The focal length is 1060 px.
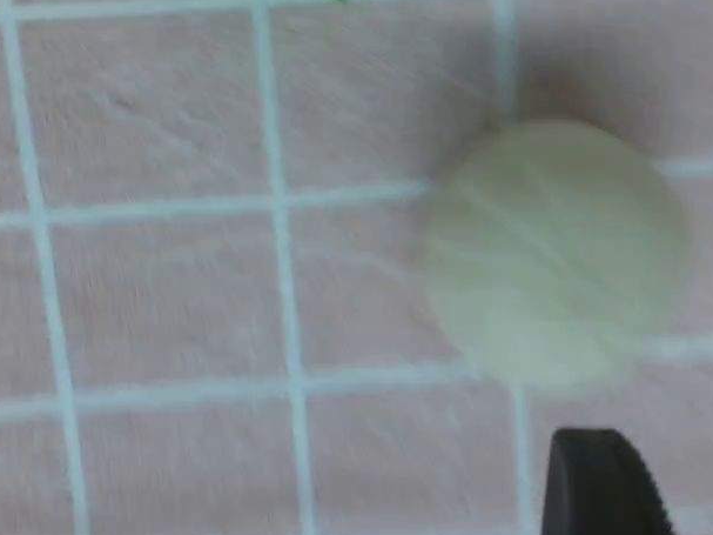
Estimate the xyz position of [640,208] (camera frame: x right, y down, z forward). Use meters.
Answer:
(0.061, -0.013, 0.228)

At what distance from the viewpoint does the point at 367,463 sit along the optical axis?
0.792 ft

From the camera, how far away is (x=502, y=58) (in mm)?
221

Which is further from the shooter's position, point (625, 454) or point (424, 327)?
point (424, 327)

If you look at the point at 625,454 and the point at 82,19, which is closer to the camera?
the point at 625,454

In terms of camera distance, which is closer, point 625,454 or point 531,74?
point 625,454

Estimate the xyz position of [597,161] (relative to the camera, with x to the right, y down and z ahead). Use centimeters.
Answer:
(5.1, -2.2, 22.3)

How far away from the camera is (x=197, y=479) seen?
238 mm

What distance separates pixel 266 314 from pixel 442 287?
39 millimetres

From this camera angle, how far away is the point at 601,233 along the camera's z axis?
0.230 metres

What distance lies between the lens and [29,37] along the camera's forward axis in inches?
8.23

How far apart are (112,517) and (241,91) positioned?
0.325 feet

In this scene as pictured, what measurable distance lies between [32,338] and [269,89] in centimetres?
7.3

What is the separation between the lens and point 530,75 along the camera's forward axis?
0.732 feet

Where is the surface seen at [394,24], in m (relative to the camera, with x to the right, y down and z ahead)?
(0.008, -0.050, 0.217)

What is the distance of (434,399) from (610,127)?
7.1cm

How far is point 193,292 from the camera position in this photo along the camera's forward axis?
22.7 centimetres

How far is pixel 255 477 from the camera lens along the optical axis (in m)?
0.239

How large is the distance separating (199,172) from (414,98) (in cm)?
4.8

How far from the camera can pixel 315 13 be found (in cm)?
21.5

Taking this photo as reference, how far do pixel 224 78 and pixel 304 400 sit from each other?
0.073m
